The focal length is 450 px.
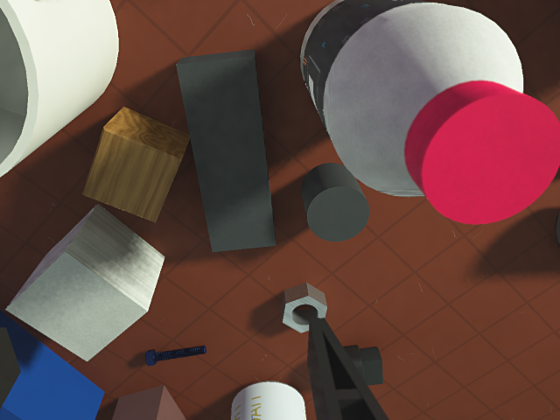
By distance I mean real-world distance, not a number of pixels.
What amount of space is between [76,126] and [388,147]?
17.6 centimetres

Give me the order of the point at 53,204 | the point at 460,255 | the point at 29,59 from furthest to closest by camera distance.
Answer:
the point at 460,255
the point at 53,204
the point at 29,59

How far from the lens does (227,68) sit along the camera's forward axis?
202 mm

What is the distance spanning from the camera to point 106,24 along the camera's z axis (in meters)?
0.194

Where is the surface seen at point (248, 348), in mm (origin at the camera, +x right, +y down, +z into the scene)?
(-21, 95, 307)

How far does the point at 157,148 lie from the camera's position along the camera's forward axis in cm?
20.2

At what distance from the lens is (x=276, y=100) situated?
0.229 m

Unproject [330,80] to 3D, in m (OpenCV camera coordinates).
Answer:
(0.015, -0.039, 0.138)

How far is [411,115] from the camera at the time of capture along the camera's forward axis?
0.360 ft

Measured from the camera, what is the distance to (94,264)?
217mm

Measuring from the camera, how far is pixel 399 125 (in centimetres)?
11.3

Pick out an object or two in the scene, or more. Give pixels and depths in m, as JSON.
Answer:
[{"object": "cylinder", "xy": [333, 202], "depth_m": 0.223}, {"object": "bottle", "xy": [430, 106], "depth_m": 0.102}, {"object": "nut", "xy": [299, 297], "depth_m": 0.272}, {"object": "block", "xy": [228, 148], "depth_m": 0.219}, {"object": "bolt", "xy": [172, 354], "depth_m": 0.297}, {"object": "cube", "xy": [136, 164], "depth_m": 0.203}]

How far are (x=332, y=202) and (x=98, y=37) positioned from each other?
0.417 ft

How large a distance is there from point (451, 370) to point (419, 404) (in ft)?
0.129

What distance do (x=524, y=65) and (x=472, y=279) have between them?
5.16 inches

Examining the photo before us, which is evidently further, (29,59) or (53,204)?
(53,204)

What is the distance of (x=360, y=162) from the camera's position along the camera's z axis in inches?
5.24
